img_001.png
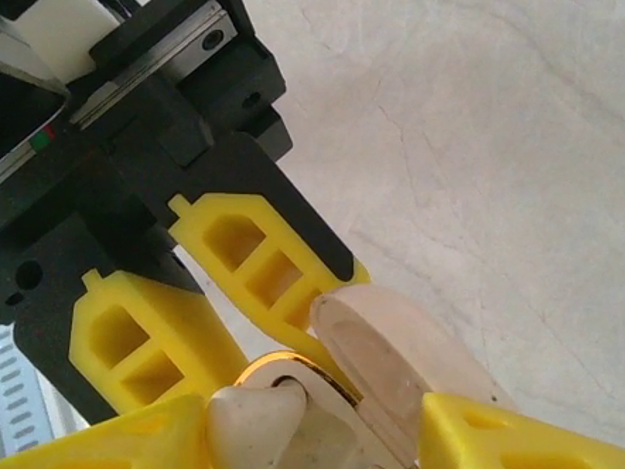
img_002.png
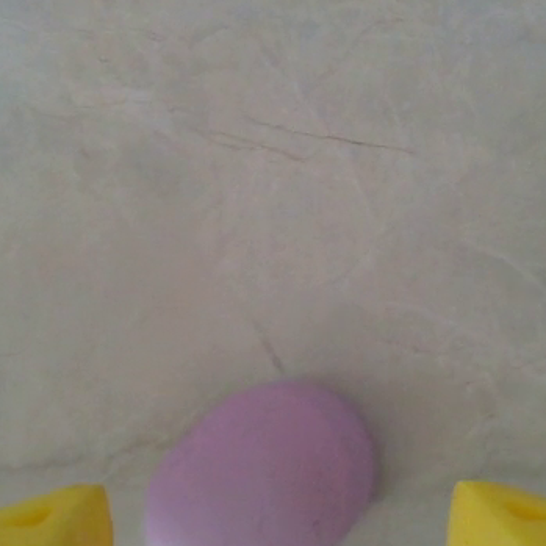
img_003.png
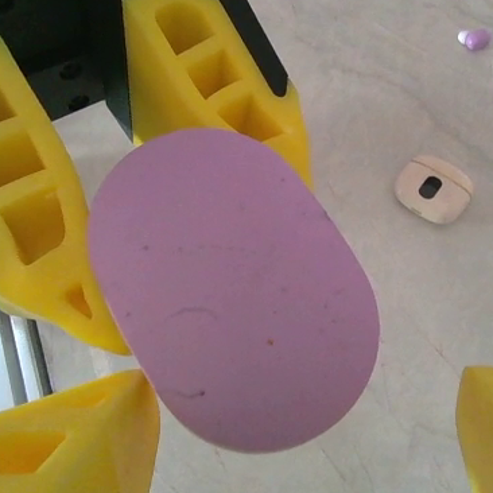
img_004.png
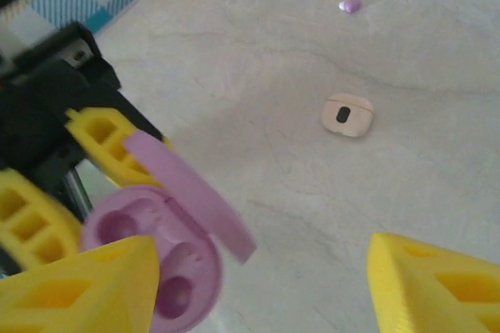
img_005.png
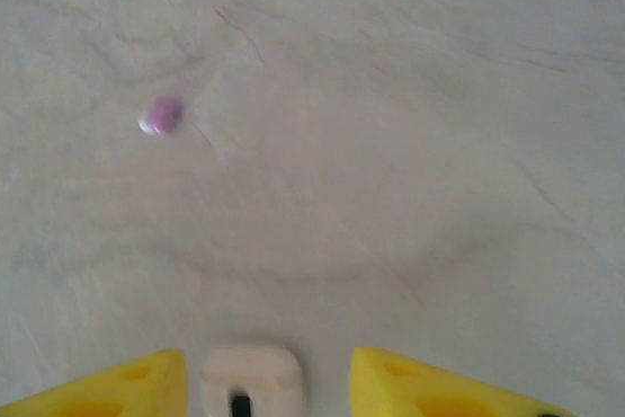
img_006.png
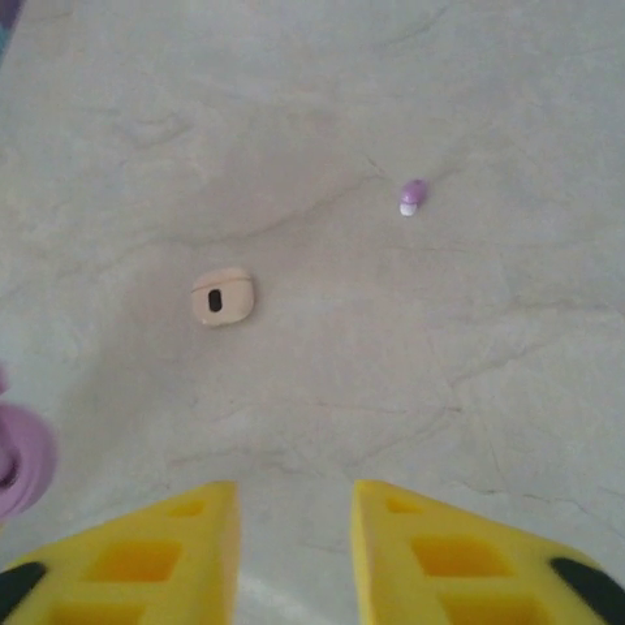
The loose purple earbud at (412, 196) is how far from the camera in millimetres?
380 millimeters
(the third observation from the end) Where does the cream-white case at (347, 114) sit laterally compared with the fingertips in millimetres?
94 millimeters to the right
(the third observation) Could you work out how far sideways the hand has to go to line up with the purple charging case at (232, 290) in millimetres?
12 millimeters to the left
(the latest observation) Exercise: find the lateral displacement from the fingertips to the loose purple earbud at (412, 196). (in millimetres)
91 millimeters to the right
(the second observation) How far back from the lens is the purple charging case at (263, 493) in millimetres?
133 millimeters
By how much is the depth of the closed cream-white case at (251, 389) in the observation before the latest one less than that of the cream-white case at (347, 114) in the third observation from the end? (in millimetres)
181 millimeters
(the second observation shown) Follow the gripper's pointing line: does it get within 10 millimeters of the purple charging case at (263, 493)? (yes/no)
no
